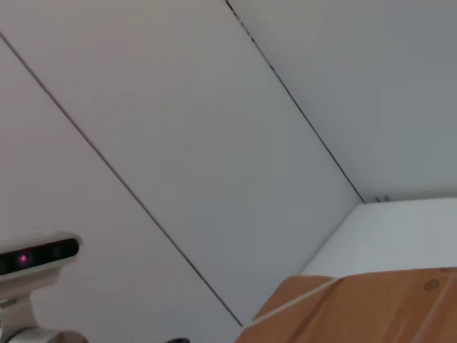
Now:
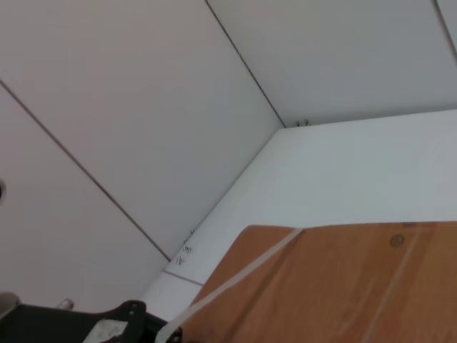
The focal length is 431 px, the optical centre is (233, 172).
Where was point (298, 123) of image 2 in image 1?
[377, 199]
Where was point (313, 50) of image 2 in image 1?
[391, 132]
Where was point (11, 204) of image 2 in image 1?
[112, 277]
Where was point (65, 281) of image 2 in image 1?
out of view
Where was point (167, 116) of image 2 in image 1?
[249, 194]
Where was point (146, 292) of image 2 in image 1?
out of view
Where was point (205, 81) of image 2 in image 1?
[284, 161]
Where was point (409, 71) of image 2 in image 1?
out of view
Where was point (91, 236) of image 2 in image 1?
[179, 308]
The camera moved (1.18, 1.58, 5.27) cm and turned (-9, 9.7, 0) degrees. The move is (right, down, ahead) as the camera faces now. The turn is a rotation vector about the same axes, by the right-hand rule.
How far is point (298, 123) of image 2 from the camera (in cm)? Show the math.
Match in image 1: (377, 199)
Lens distortion: small
Without the rotation = (377, 199) rotated by (9, -9.7, 0) degrees = (300, 131)
Parallax in y = 131 - 123 = 8 px, too small to triangulate
Depth by eye ~ 103.1 cm
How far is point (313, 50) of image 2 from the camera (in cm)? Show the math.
Match in image 1: (391, 132)
Lens distortion: small
Without the rotation = (391, 132) rotated by (9, -9.7, 0) degrees = (315, 65)
Parallax in y = 65 - 50 = 15 px
Pixels from centre = 65 - 172 = -107 px
Depth = (focal length * move down - pixels from centre * move ahead) / parallax = (431 * 1.58 - (-107) * 5.27) / 15 = (680.98 - (-563.89)) / 15 = 1244.87 / 15 = 83.0 cm
